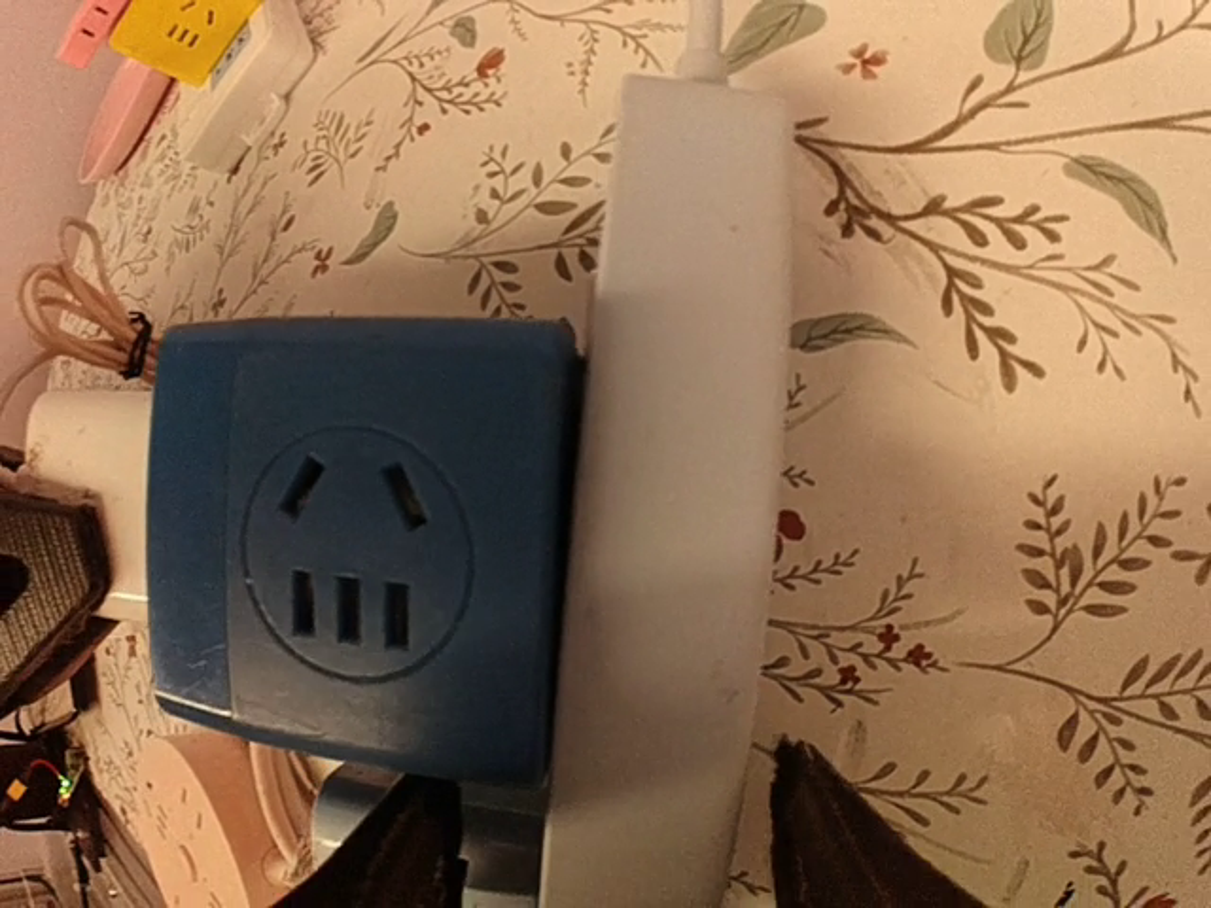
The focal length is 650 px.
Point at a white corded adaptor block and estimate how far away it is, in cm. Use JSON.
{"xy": [666, 606], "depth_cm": 7.6}
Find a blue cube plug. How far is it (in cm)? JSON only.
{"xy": [360, 483], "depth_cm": 7.2}
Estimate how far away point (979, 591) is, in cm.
9.6
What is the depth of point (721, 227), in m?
0.08
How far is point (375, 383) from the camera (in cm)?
7.3
